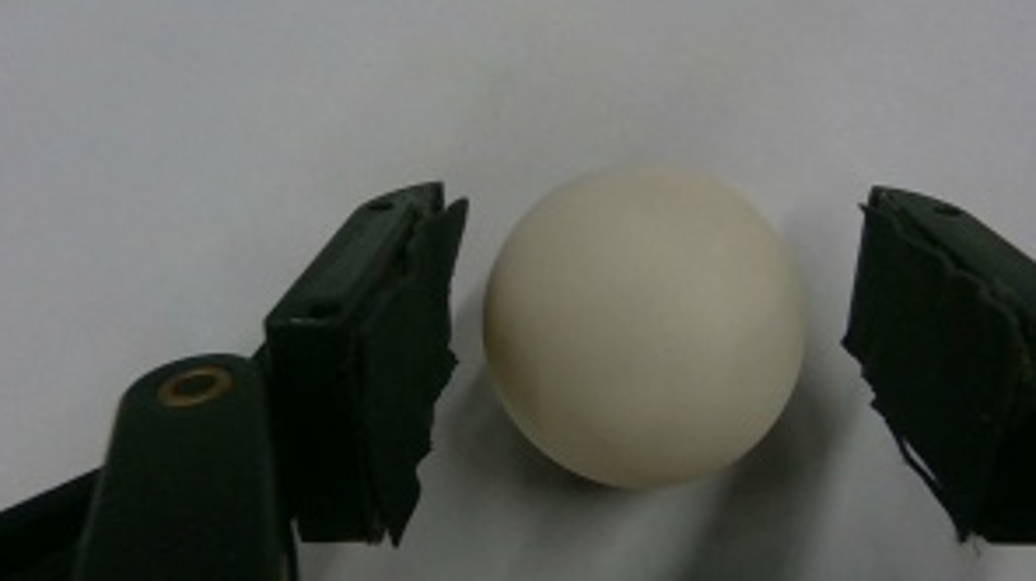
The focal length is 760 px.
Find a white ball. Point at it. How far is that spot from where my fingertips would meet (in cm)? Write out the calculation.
Where the fingertips would meet: at (653, 261), depth: about 11.2 cm
White ball: at (645, 327), depth: about 7.8 cm
Ahead = object depth - fingertip depth = 7.8 - 11.2 = -3.4 cm
Right of the fingertips: about -0.4 cm
Down from the fingertips: about 0.5 cm
Distance = sqrt(ahead^2 + right^2 + down^2) = sqrt((-3.4)^2 + (-0.4)^2 + 0.5^2) = 3.5 cm
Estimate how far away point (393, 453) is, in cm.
7.4
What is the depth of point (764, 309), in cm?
8.3
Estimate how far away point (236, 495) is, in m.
0.053
